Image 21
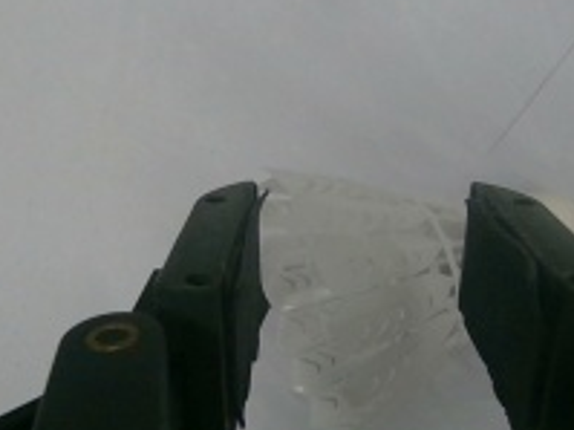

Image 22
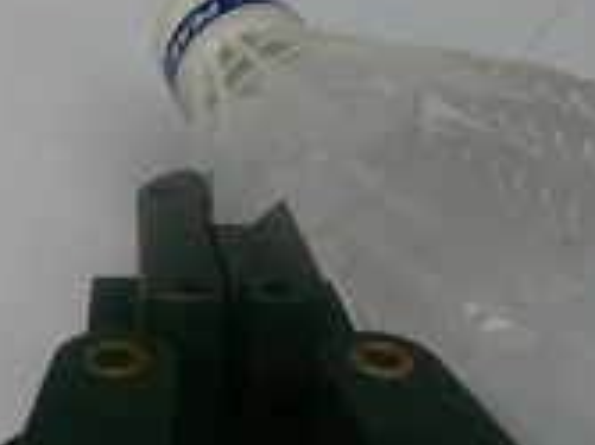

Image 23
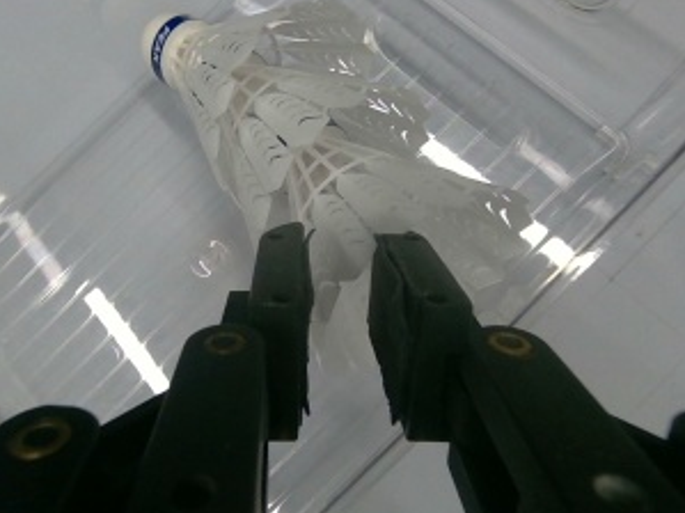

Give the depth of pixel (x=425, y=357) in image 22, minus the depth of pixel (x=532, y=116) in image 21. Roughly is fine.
-0.10 m
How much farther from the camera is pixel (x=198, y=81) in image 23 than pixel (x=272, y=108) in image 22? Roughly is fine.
0.03 m
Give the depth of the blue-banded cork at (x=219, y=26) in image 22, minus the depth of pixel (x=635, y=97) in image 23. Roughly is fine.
-0.05 m
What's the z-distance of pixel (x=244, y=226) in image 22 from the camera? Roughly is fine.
0.10 m
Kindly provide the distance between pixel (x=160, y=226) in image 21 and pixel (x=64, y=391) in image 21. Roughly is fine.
0.12 m
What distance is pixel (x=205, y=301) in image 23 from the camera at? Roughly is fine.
0.17 m
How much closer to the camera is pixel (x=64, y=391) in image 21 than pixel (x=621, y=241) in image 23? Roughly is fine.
0.10 m
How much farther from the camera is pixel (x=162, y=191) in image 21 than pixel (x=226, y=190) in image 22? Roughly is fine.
0.08 m
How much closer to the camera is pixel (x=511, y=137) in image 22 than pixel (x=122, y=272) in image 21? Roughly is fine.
0.05 m
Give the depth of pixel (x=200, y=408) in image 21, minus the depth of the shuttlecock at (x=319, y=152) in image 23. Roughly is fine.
-0.04 m
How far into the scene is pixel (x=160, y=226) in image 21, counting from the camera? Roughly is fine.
0.18 m
